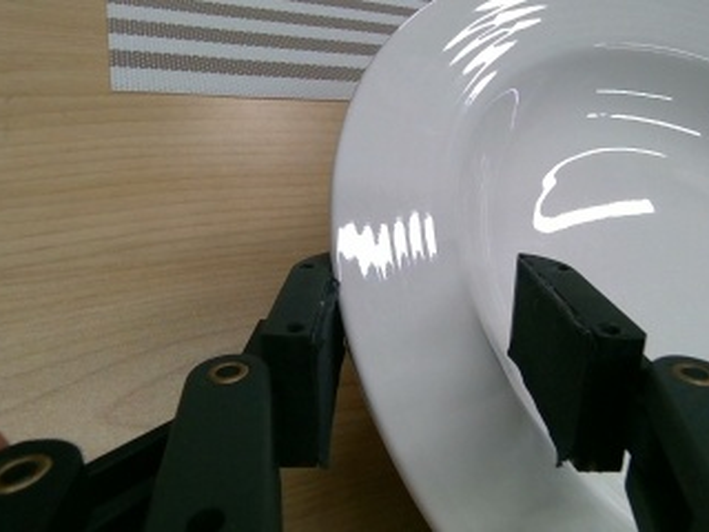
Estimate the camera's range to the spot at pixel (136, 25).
20.9 centimetres
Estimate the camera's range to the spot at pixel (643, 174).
17.0 centimetres
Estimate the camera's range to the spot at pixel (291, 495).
11.9 centimetres
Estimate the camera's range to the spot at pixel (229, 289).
14.8 centimetres
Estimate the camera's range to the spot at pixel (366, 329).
8.5 centimetres
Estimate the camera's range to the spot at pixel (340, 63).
23.4 centimetres
